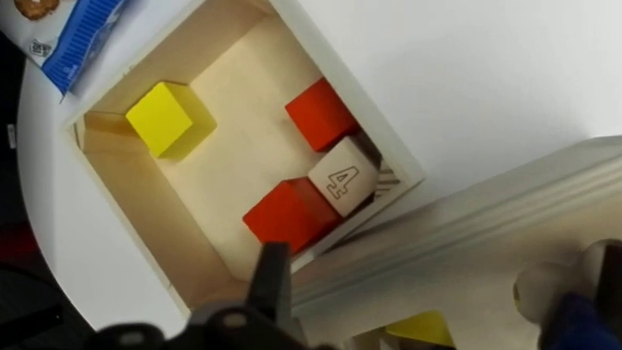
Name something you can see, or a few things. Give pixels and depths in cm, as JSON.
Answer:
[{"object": "recessed top panel", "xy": [495, 267], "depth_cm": 17.2}]

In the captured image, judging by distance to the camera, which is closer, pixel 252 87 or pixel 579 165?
pixel 579 165

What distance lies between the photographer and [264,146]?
333mm

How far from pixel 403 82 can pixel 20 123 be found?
0.816 feet

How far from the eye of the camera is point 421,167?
31.1cm

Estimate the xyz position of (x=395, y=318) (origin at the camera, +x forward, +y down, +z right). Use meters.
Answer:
(0.184, 0.046, 0.027)

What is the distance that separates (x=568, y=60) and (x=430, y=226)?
15.1 centimetres

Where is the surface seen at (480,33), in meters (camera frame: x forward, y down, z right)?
(0.299, -0.073, 0.088)

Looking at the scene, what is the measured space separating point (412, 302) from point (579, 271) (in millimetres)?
51

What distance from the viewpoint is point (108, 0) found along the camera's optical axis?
339 millimetres

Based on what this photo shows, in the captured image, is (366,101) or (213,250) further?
(213,250)

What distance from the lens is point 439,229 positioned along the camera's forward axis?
17.5cm

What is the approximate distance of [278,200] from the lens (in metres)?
0.27

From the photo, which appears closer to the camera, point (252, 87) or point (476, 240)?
point (476, 240)

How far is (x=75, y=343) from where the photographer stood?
1.32 m

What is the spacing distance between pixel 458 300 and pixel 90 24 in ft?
0.89

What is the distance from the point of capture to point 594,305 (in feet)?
0.55

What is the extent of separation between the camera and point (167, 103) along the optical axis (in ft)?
1.04
